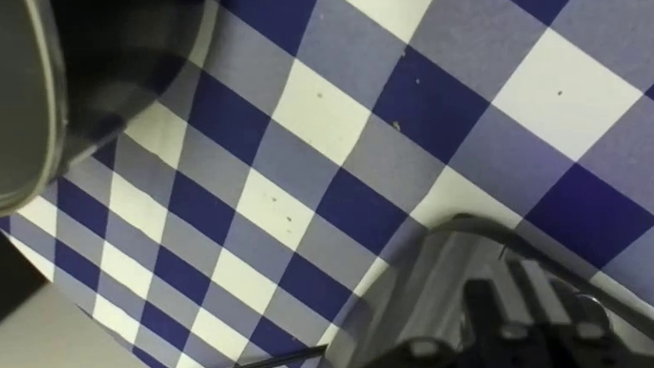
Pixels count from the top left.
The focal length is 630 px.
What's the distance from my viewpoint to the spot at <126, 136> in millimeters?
about 418 mm
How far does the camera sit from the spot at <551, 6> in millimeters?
about 238 mm
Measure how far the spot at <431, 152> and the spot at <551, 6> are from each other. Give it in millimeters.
about 92 mm
